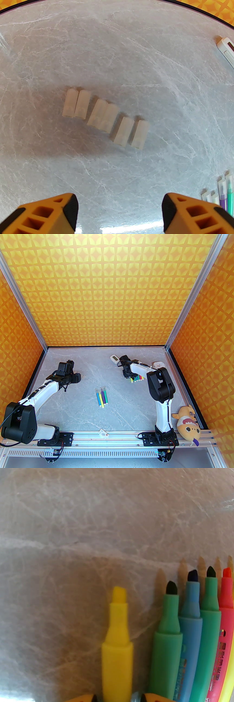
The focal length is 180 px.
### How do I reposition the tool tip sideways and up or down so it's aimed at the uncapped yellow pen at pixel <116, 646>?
left 0.1 centimeters; up 3.2 centimeters

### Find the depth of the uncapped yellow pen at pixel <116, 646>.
7.9 centimeters

